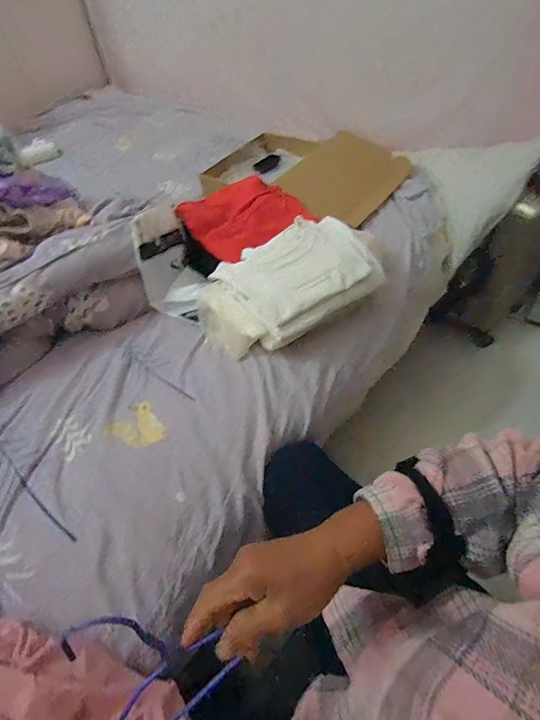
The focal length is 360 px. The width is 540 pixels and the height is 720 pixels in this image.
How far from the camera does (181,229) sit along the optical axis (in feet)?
3.086

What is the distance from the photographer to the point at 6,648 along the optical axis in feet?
1.483

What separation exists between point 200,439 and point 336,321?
0.361 meters

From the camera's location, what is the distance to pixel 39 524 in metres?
0.571

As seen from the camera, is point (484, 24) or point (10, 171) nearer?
point (10, 171)

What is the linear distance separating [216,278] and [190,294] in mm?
103

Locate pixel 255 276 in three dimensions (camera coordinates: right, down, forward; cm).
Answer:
(-2.9, -16.9, 73.3)

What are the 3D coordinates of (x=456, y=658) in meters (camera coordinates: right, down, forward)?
(0.118, 0.189, 0.229)

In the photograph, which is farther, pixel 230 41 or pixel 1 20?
pixel 230 41

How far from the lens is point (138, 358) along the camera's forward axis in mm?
787

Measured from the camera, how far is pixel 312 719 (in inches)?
14.43

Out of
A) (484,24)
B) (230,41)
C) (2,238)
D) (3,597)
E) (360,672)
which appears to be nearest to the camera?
(360,672)

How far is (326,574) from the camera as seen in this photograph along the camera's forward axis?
0.915ft

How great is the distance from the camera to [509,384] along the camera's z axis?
1335 mm

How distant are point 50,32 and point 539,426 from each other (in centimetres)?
267.8

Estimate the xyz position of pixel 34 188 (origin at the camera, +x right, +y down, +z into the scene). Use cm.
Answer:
(-57.5, -41.8, 88.6)

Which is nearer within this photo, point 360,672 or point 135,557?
point 360,672

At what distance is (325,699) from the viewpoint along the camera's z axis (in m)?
0.376

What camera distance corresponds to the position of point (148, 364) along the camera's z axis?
0.773 meters

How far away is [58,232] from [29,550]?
665 mm

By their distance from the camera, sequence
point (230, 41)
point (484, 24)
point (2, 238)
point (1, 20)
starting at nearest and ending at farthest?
point (2, 238), point (484, 24), point (1, 20), point (230, 41)

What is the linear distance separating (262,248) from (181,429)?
1.370ft

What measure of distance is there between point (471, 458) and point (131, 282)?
77.8 centimetres
